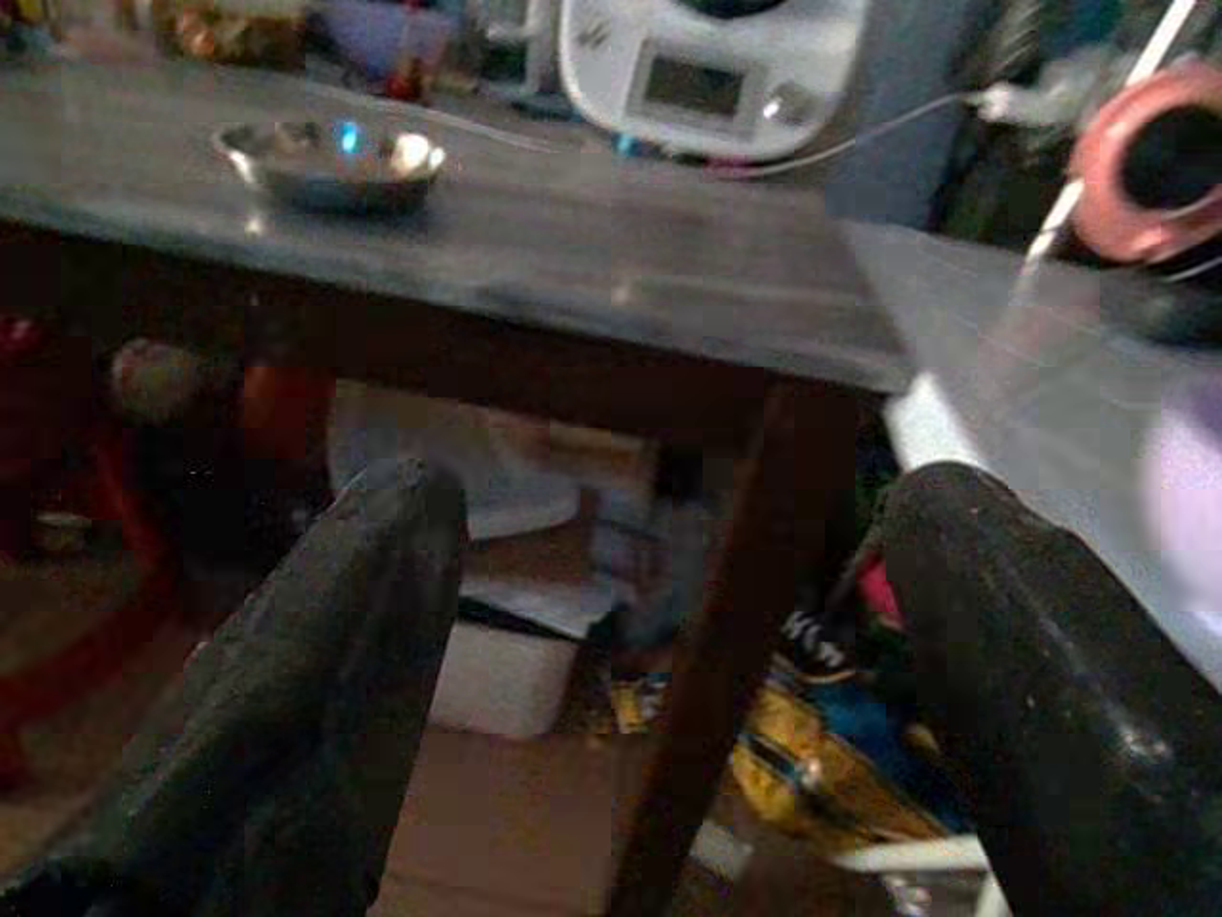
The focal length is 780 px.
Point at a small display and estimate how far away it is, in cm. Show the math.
Location: (680, 85)
Opposite edges: (647, 77), (739, 97)
Span in pixels = √((739 − 647)² + (97 − 77)²) = 94 px
Real span ≈ 8.5 cm
Distance = focal length × real span / span in pixels = 780 × 8.5 / 94 = 70.5 cm
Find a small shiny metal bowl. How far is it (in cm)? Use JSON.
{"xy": [319, 151], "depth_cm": 50.4}
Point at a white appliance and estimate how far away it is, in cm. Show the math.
Location: (749, 85)
Opposite edges: (564, 80), (850, 80)
Span in pixels = 850 − 564 = 286 px
Real span ≈ 26.0 cm
Distance = focal length × real span / span in pixels = 780 × 26.0 / 286 = 70.9 cm
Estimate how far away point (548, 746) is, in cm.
95.2
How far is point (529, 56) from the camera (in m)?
0.857
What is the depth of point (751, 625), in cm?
53.5
